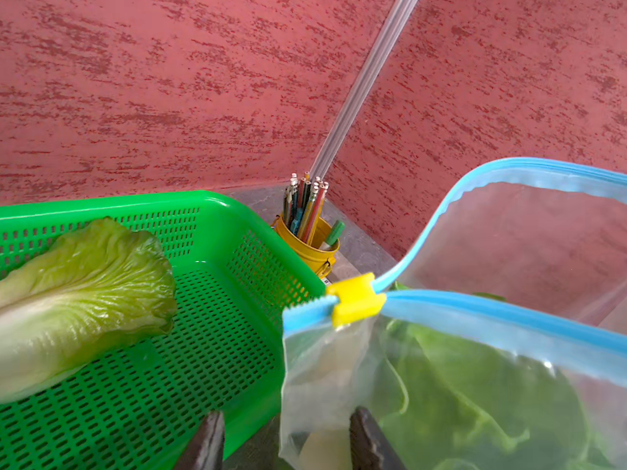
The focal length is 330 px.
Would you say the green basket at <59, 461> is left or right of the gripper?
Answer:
Left for the green basket at <59, 461>.
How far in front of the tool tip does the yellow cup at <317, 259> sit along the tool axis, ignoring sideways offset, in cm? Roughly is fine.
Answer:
32 centimeters in the pointing direction.
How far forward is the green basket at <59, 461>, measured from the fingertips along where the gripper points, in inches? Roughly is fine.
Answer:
Around 4 inches to go.
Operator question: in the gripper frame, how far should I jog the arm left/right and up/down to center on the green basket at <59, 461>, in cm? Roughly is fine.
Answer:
Go 17 centimeters to the left and 17 centimeters down.
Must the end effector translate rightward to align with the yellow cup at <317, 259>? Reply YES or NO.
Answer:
YES
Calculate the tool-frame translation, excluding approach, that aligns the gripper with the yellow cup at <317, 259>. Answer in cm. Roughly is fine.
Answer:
To center the yellow cup at <317, 259> on the tool axis, the gripper moves 4 centimeters to the right and 14 centimeters down.
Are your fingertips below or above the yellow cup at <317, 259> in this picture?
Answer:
In the picture, the fingertips are below the yellow cup at <317, 259>.
